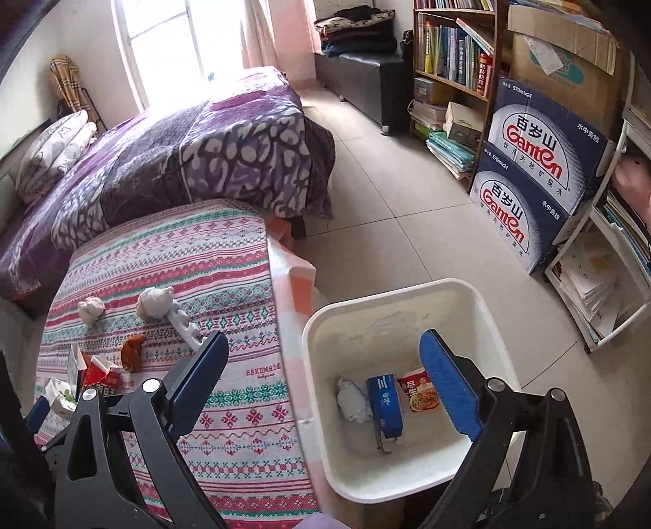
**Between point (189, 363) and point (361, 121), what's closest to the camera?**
point (189, 363)

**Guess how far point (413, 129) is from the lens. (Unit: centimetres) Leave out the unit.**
102.3

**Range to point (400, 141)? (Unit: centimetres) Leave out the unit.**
105.7

